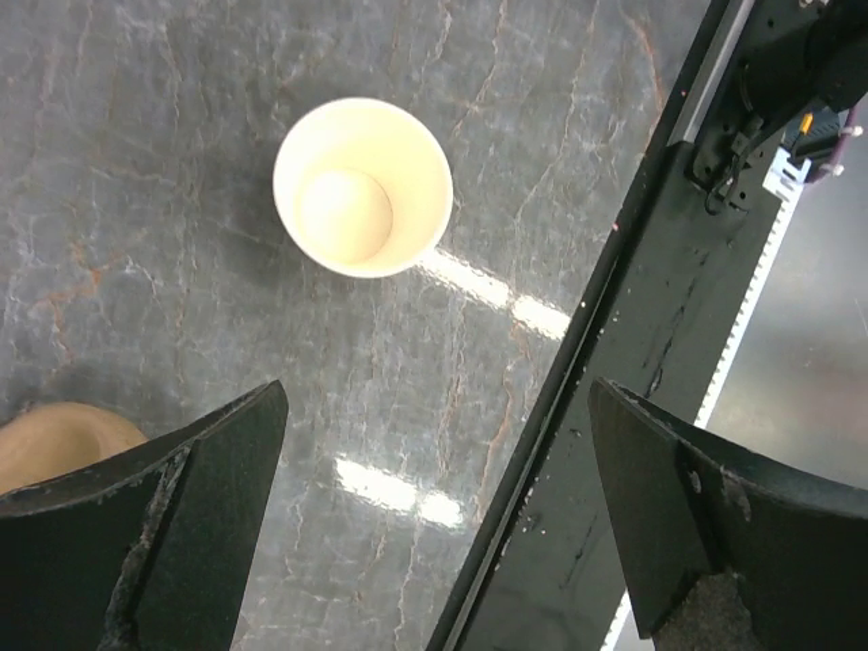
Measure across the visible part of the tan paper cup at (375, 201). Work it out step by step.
Real size ≈ 8.7 cm
Edges: (301, 119), (422, 252)
Size in the image = √((422 − 301)² + (252 − 119)²) = 180 px
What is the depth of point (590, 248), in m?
0.405
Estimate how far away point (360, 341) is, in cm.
35.6
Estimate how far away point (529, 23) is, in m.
0.383
